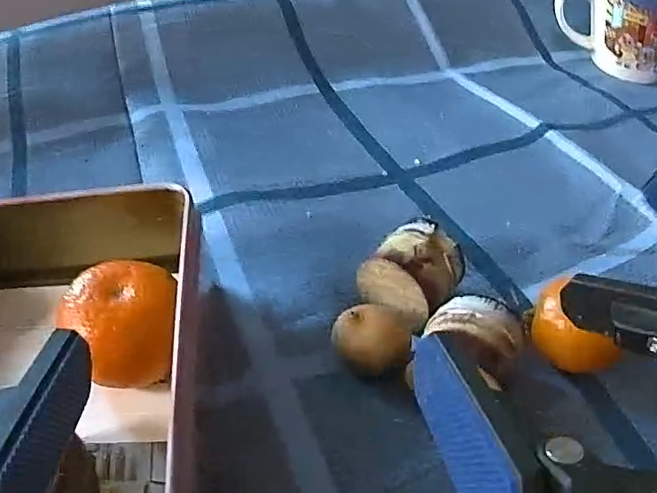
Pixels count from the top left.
For a two-finger grasp, how wide is the small brown fruit seen at (369, 336), in cm? 2.4 cm
Compute the depth of the small orange fruit seen at (118, 304) in camera coordinates. Give it in cm. 16.9 cm
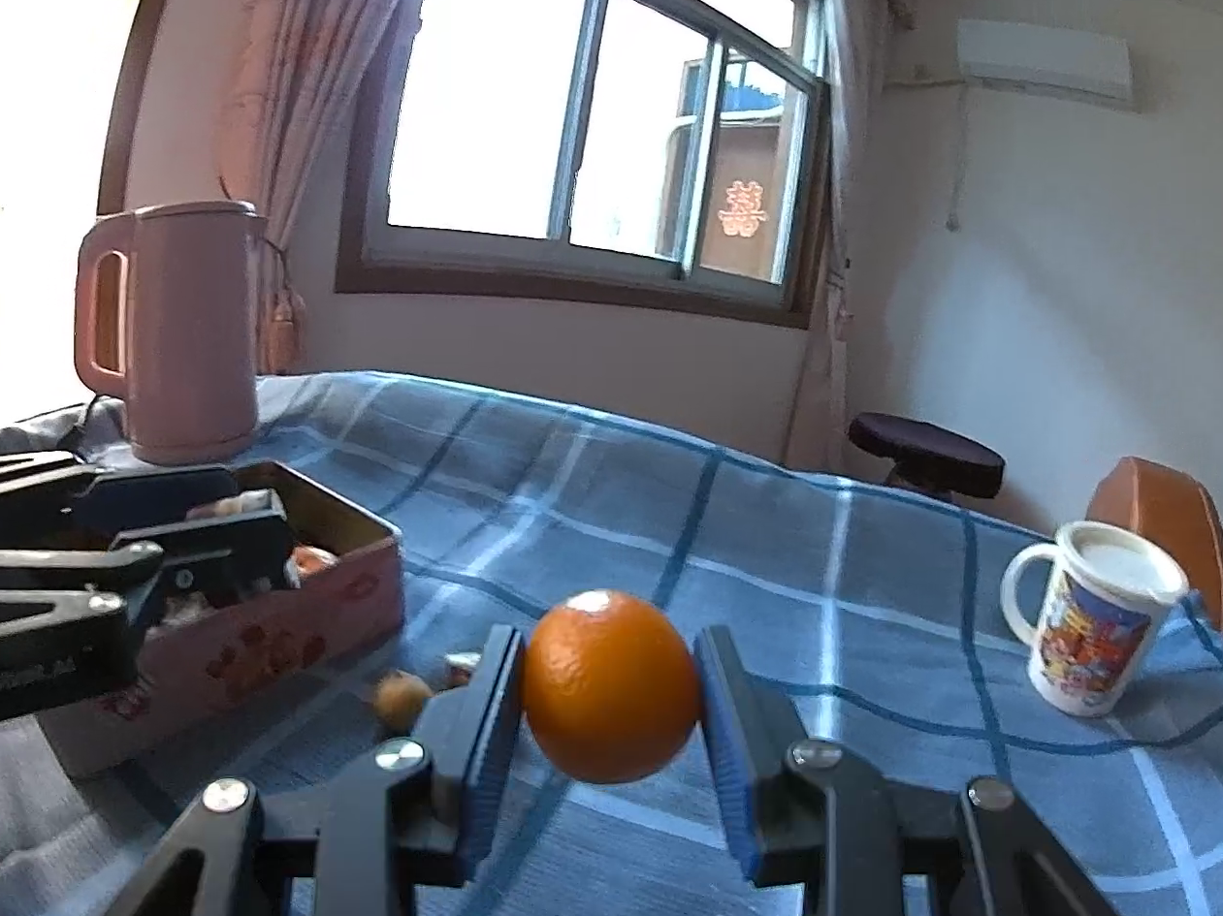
For a two-finger grasp, how wide is the orange seen at (610, 683), in cm? 3.2 cm
Compute the depth of the orange seen at (610, 683) in camera coordinates. Give it in cm. 10.1 cm
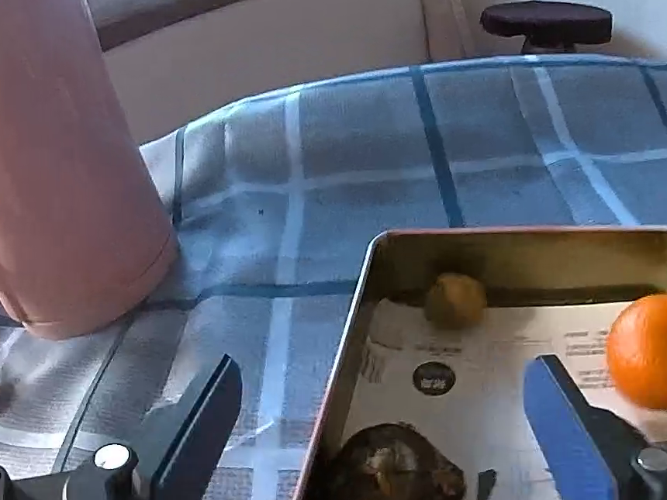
Compute the depth of the metal tin seen at (540, 265) in camera coordinates. Give it in cm. 21.6 cm
